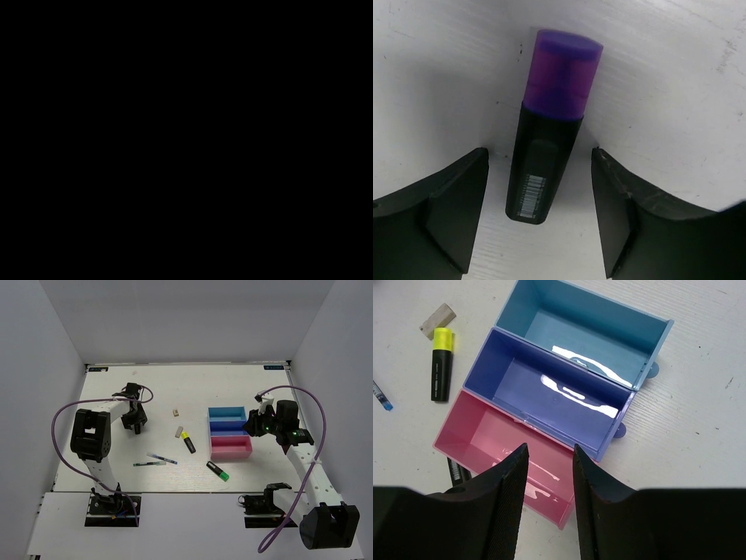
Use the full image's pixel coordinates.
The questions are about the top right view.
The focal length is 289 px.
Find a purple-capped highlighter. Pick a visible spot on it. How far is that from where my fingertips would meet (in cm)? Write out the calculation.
Where the fingertips would meet: pixel (538, 154), depth ≈ 14.9 cm
Purple-capped highlighter: pixel (554, 126), depth ≈ 12.0 cm
Forward = object depth - fingertip depth = 12.0 - 14.9 = -2.9 cm
Right of the fingertips ≈ 0.8 cm
Down from the fingertips ≈ -1.5 cm
Distance = sqrt(forward^2 + right^2 + down^2) = sqrt((-2.9)^2 + 0.8^2 + (-1.5)^2) = 3.4 cm
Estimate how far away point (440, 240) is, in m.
0.08
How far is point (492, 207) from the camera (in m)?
0.17
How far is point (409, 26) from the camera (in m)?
0.12
